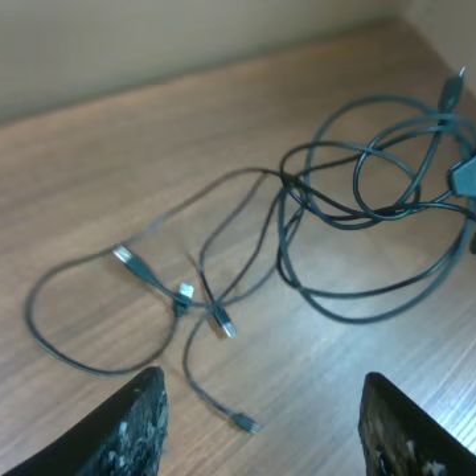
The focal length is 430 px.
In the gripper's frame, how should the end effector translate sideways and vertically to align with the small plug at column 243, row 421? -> The in-plane displacement from the gripper axis to the small plug at column 243, row 421 amounts to 2.3 centimeters to the left and 25.7 centimeters down.
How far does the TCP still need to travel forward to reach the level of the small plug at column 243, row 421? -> About 21.4 centimeters.
